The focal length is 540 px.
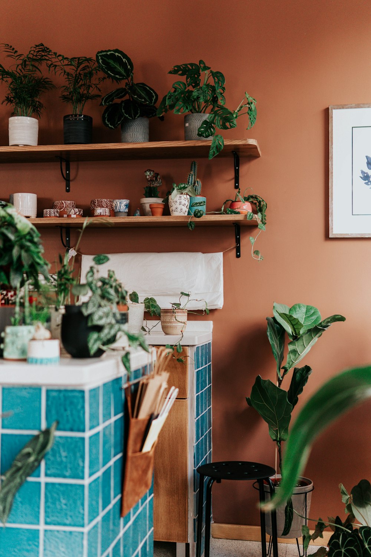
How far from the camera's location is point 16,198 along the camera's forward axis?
9.25ft

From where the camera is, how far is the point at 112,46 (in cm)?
295

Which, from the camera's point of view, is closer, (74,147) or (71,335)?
(71,335)

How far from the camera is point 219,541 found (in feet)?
8.84

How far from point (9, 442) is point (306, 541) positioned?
5.02 feet

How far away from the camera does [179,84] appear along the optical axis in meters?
2.54

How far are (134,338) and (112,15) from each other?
2.35 meters

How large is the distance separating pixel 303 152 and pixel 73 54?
4.52 ft

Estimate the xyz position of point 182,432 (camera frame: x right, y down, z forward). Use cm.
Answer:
(-1, 66, 232)

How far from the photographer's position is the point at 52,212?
2.81m

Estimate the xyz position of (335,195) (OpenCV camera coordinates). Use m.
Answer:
(0.76, -0.42, 2.71)

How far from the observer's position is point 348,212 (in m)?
2.70

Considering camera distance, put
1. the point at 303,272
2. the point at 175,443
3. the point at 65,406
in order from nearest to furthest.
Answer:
1. the point at 65,406
2. the point at 175,443
3. the point at 303,272

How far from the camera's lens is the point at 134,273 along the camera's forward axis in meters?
2.86

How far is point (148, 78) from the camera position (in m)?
2.90

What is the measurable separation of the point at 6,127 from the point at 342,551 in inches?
106

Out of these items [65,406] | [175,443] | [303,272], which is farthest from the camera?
[303,272]

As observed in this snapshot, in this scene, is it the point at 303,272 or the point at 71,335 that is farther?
the point at 303,272

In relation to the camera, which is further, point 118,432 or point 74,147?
point 74,147

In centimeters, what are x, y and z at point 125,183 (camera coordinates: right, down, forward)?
(-33, -52, 293)

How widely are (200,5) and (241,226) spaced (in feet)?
3.95

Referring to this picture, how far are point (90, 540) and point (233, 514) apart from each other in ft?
6.04

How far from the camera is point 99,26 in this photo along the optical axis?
9.68 feet
